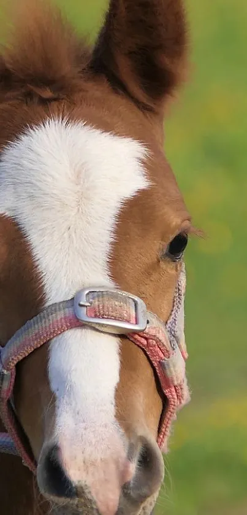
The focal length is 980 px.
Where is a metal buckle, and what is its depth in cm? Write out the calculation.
Pixel: (110, 322)
Edges: (74, 302), (146, 322)
Apparent span = sqrt((146 - 74)^2 + (322 - 302)^2) = 75 px
True span ≈ 5.1 cm
Depth = focal length * true span / apparent span = 980 * 5.1 / 75 = 66.6 cm
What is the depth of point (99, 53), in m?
0.829
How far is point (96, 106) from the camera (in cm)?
77.5
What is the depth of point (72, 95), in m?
0.778
